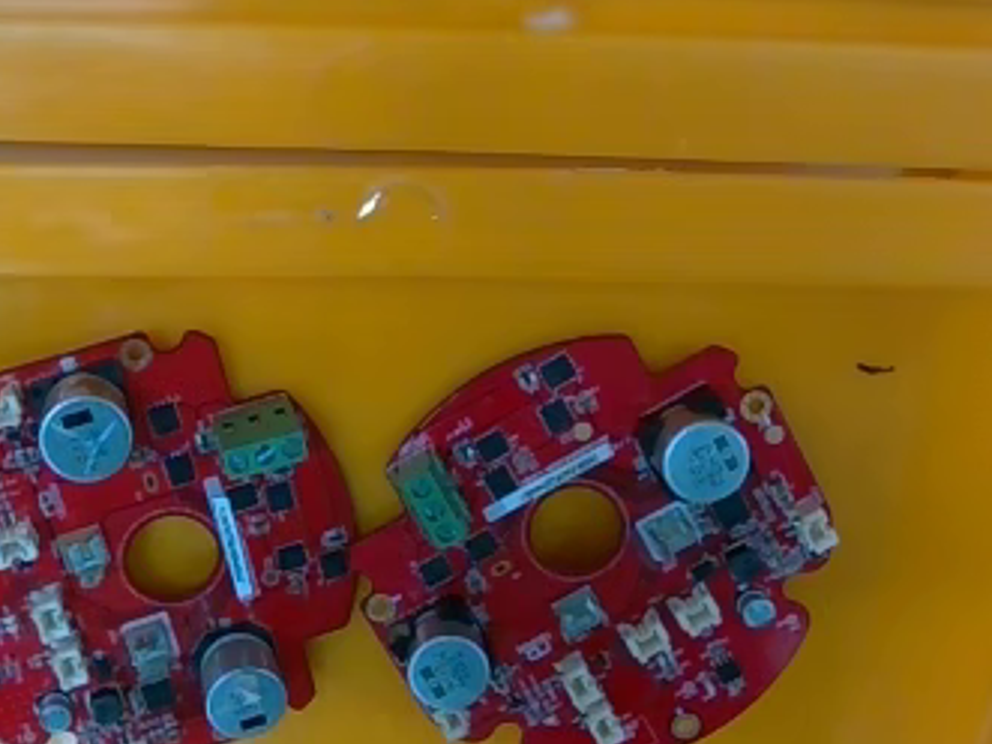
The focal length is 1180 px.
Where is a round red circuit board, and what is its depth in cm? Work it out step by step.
Location: (711, 496)
Endpoints: (390, 656), (797, 452)
Size in pixels = sqrt((797 - 390)**2 + (656 - 452)**2) = 455 px
Actual size ~ 9.0 cm
Distance from the camera = focal length * actual size / size in pixels = 1180 * 9.0 / 455 = 23.3 cm
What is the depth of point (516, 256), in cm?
15.6
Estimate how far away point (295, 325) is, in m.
0.225
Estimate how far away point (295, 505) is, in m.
0.235
